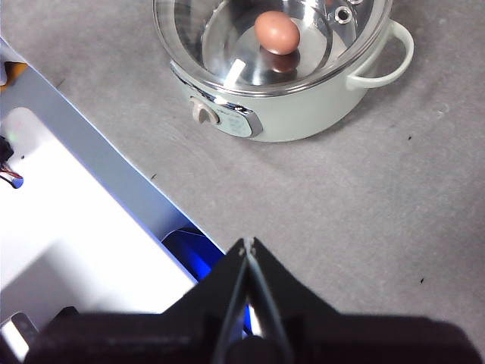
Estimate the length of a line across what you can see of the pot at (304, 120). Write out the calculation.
Physical size ≈ 22.6 cm
Opposite edges: (173, 71), (404, 71)
Size in the image = 404 − 173 = 231 px
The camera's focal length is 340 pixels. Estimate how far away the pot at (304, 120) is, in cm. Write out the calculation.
Distance from the camera = focal length × physical size ÷ size in the image = 340 × 22.6 ÷ 231 = 33.3 cm
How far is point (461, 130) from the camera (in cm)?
40.9
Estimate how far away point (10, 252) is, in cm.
46.4
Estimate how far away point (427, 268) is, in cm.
37.8
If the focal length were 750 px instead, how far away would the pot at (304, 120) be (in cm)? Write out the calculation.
Distance from the camera = focal length × physical size ÷ size in the image = 750 × 22.6 ÷ 231 = 73.4 cm
